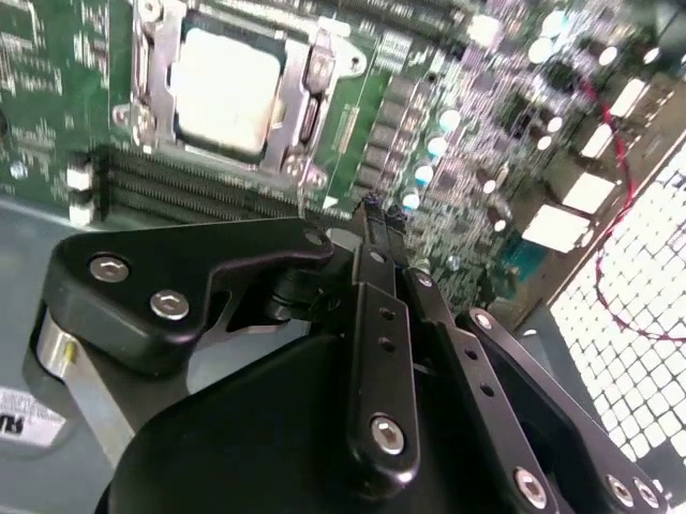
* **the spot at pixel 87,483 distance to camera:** 135mm
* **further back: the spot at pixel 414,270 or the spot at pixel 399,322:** The spot at pixel 414,270
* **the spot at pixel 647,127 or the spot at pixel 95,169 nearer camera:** The spot at pixel 647,127
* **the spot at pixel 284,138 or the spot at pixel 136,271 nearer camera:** The spot at pixel 136,271
